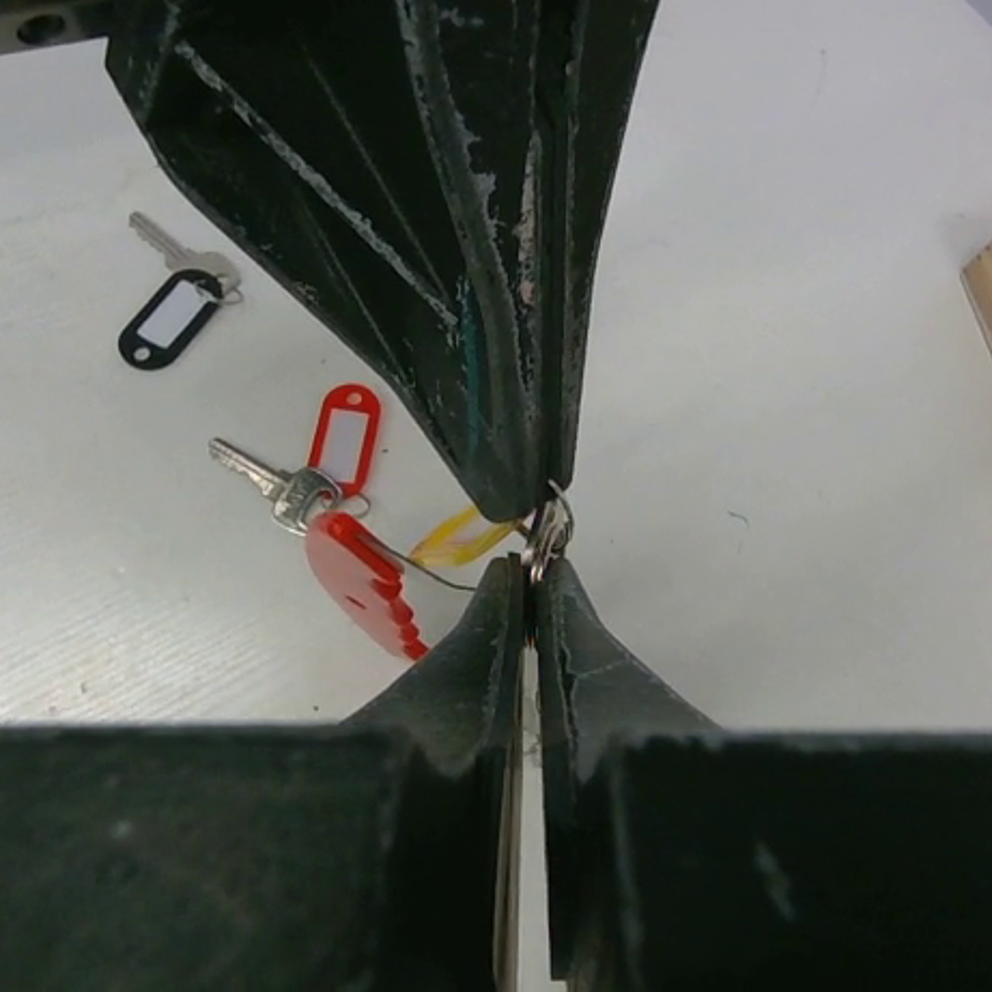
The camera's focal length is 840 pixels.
If you tore the picture into two strips with a vertical tear separating the red-tagged key seen at (351, 412) from the black-tagged key seen at (160, 334), which strip would the black-tagged key seen at (160, 334) be on, the left or right strip?
Answer: Left.
If the red-tagged key seen at (351, 412) were moved to the other side of the black-tagged key seen at (160, 334), which way would it travel in the picture, right or left?
Answer: Left.
